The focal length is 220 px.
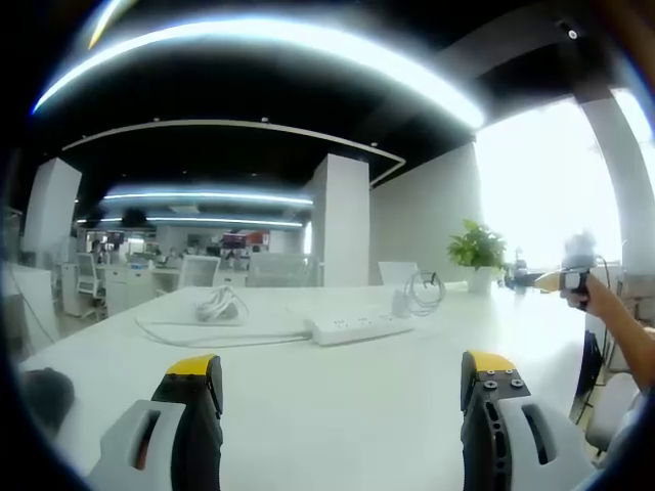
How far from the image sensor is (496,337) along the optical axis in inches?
11.16

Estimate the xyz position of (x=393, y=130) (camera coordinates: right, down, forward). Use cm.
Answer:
(72.7, -157.1, 232.7)

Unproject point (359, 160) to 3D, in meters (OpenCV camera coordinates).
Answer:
(0.394, -1.561, 3.291)

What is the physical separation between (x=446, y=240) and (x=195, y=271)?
255.4cm

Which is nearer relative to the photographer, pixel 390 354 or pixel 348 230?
pixel 390 354

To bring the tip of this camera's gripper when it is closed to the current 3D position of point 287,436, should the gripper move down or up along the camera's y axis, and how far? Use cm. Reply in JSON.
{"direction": "down", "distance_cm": 7.9}

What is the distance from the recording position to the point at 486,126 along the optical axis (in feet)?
5.272

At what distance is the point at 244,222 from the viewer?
442.0cm

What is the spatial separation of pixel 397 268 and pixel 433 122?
5.971ft

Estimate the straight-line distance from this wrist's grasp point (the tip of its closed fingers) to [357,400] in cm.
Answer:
9.5

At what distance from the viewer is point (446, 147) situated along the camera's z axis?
88.18 inches

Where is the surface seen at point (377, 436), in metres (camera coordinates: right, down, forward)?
(0.030, 0.132, 0.115)

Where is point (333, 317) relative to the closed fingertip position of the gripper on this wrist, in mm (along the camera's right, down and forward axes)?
(-1, 49, 211)

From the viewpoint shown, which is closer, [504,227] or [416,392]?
[416,392]

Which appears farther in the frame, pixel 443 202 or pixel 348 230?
pixel 348 230

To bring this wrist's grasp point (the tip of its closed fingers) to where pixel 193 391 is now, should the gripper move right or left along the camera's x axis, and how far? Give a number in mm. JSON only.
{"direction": "left", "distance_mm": 60}

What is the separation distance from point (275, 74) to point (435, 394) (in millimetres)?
2504

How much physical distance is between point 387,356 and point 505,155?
2.290 metres

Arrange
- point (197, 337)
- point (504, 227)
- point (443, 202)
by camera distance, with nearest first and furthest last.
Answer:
point (197, 337)
point (504, 227)
point (443, 202)

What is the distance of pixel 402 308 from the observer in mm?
375

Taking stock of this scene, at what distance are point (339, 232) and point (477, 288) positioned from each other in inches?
93.55

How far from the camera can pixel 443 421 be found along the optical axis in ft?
0.393

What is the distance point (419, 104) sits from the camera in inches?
70.16

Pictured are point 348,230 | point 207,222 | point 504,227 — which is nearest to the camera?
point 504,227

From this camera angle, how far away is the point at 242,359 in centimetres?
22.7

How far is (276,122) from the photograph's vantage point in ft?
7.667

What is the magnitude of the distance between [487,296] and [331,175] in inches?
110.91
